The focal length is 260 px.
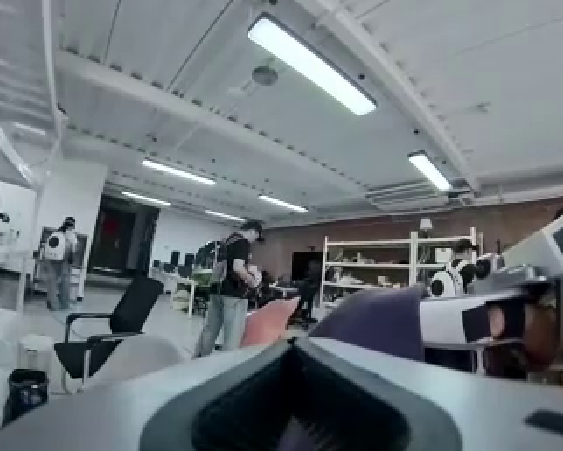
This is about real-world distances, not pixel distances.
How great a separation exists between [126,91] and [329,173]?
3127 millimetres

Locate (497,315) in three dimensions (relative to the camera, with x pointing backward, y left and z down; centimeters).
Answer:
(-14.6, -14.6, 6.3)

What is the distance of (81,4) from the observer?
141.5 cm

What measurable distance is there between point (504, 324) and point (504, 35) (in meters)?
2.41

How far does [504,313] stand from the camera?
14.4 cm

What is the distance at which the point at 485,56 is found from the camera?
1.58 metres

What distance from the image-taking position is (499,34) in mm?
1333

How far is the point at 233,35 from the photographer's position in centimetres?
183.4

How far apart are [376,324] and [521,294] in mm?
104

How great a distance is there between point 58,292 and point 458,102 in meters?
5.96

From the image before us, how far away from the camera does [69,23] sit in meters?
1.58

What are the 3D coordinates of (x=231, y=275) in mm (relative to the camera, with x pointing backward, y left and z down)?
(-2373, 454, 457)

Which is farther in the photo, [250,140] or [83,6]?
[250,140]

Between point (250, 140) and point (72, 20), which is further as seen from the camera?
point (250, 140)

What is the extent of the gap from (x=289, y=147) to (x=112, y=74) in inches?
95.29

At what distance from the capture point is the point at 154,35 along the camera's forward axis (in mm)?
1831

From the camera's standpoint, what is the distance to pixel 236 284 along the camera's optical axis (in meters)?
2.42

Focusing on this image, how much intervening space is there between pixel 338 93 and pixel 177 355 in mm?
2026

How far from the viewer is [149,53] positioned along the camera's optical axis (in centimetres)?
203.8

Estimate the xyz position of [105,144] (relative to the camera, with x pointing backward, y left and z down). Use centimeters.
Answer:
(-381.3, 292.5, -132.6)
